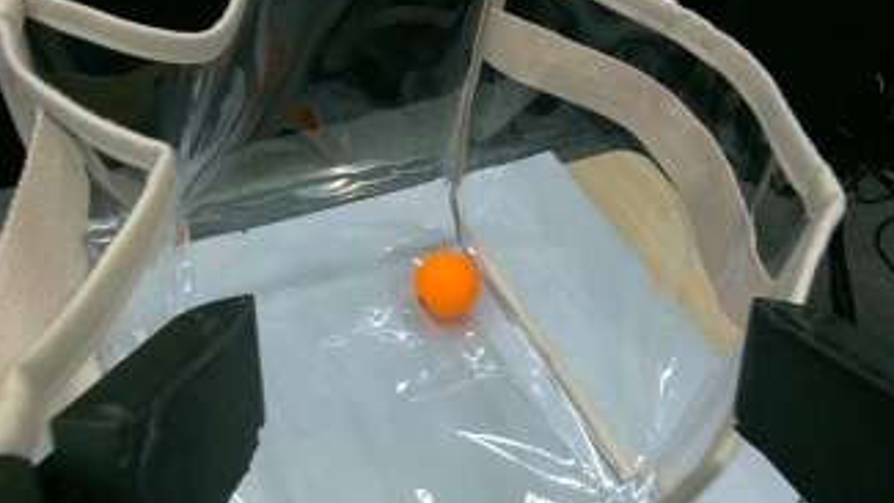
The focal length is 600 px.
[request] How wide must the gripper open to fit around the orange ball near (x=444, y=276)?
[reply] 1.5 inches
